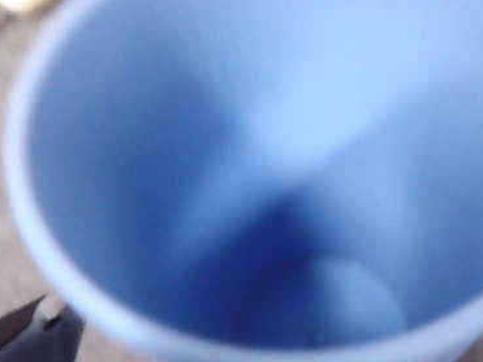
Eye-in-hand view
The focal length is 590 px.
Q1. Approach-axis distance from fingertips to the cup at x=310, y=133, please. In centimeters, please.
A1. 1.7 cm.

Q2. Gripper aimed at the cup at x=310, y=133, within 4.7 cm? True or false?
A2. True.

